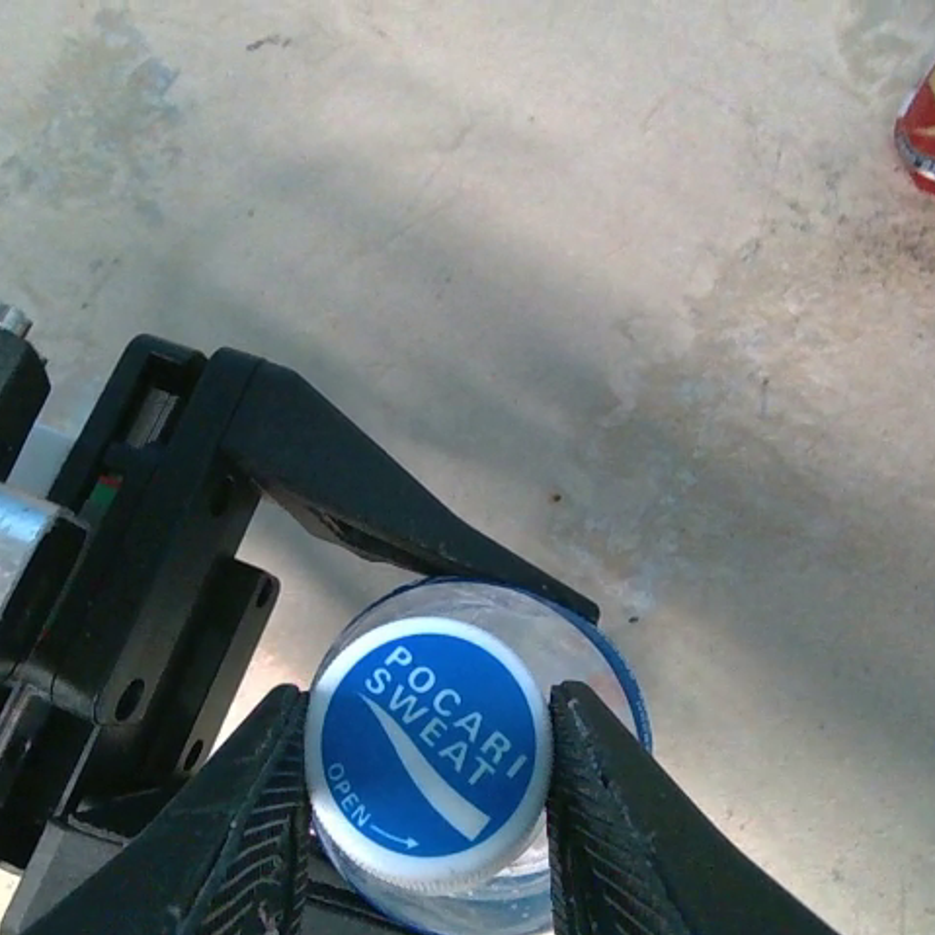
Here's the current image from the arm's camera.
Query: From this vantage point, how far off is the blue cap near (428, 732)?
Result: 0.088 m.
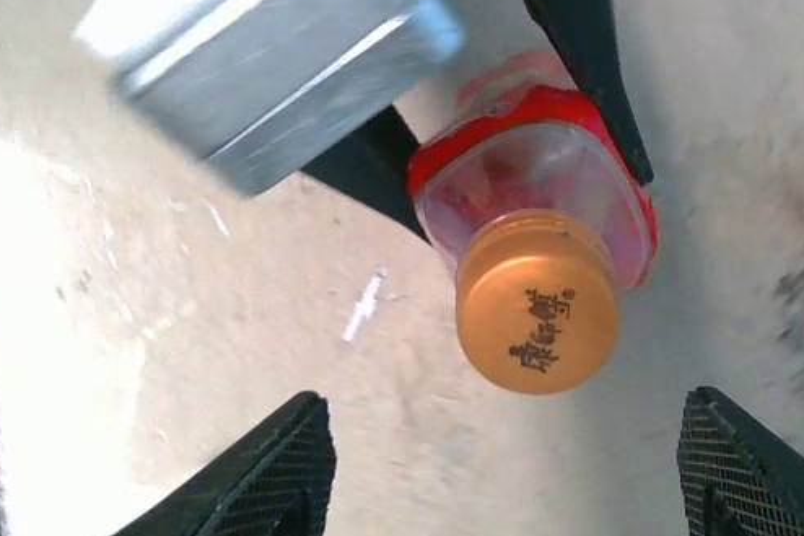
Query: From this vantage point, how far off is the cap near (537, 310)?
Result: 0.110 m.
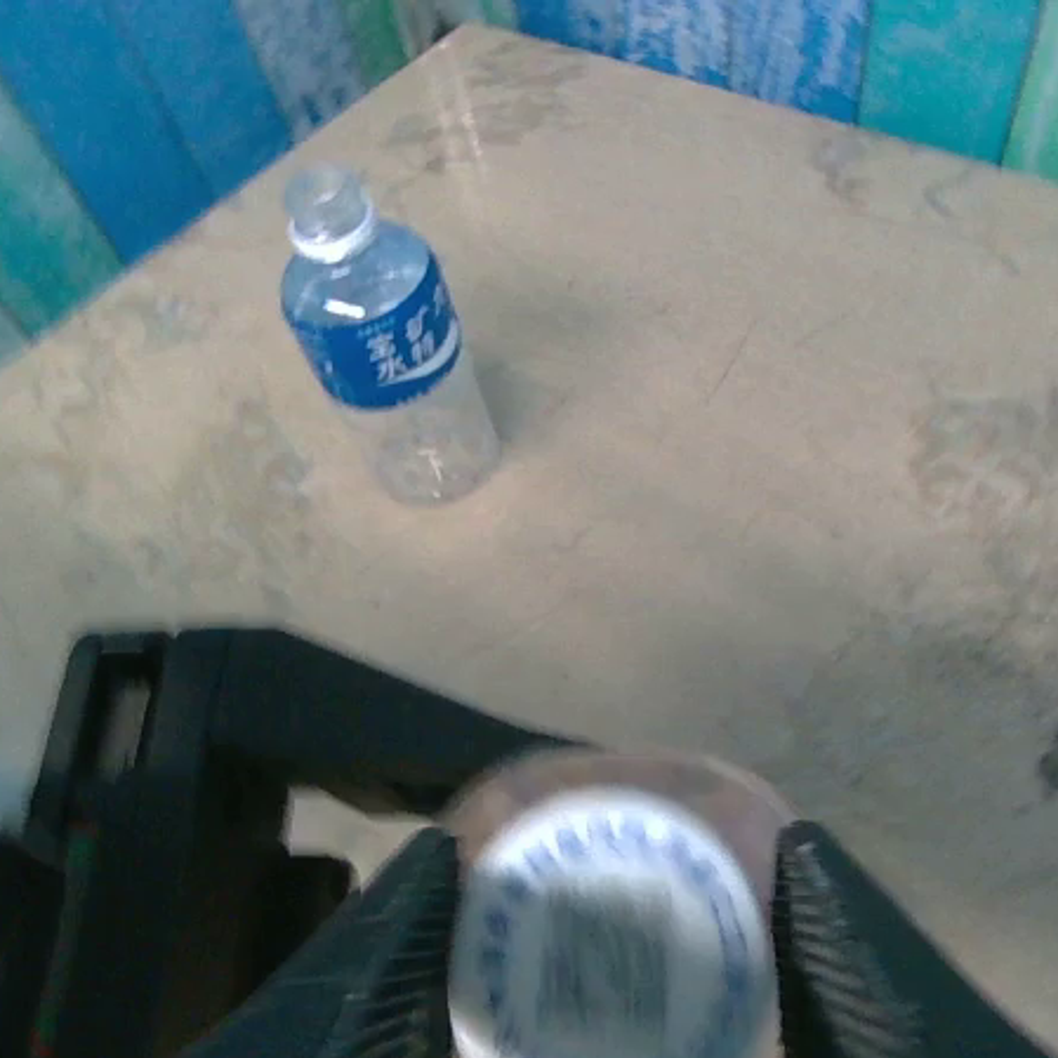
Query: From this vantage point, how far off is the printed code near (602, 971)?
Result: 0.080 m.
